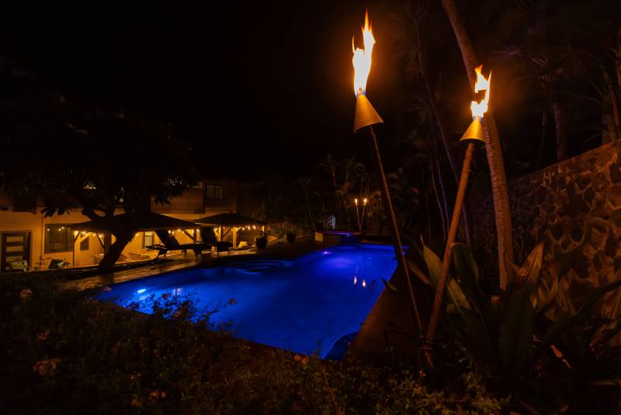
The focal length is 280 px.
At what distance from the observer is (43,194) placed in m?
9.01

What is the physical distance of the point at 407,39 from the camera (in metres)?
9.37

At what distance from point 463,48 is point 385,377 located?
4.49 meters

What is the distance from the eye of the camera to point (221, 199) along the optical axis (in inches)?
864

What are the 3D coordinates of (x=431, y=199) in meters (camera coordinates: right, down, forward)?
(7.94, -0.54, 18.39)

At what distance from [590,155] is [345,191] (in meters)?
17.3

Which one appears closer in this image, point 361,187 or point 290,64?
point 290,64

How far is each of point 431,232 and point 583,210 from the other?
13.8m

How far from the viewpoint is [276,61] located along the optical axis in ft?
53.3

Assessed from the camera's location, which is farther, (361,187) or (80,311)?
(361,187)

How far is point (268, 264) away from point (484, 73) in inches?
416

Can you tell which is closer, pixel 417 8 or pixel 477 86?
pixel 477 86

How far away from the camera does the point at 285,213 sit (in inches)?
871

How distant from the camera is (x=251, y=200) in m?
24.1

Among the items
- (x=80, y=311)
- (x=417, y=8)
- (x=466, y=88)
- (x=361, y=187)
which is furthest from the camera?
(x=361, y=187)

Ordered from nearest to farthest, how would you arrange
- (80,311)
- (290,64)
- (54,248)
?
(80,311) → (54,248) → (290,64)

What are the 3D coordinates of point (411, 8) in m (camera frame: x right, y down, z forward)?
(3.19, -6.27, 8.80)

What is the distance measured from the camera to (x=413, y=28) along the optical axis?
9.18 metres

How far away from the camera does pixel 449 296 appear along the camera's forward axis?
8.43ft

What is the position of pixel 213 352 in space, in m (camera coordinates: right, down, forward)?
(-1.05, 1.55, 3.00)

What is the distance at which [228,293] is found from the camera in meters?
8.70

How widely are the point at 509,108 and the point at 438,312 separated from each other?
41.0ft

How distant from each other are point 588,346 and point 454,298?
0.97 meters
